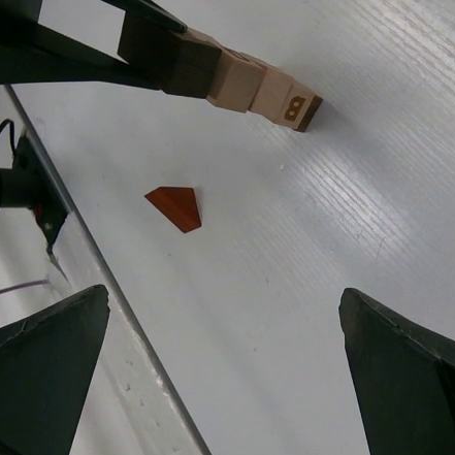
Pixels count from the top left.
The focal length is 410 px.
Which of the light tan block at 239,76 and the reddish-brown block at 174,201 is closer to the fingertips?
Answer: The light tan block is the closer one.
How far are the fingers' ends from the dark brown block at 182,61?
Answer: 0.136 metres in a straight line.
